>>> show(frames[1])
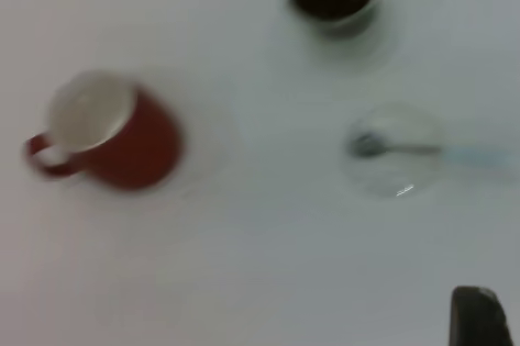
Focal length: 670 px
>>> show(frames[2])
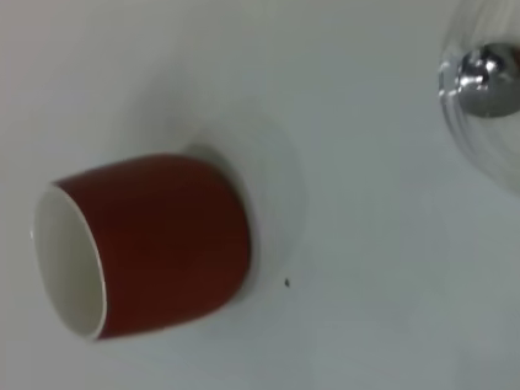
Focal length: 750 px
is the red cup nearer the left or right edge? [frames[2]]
left
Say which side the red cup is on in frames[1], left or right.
left
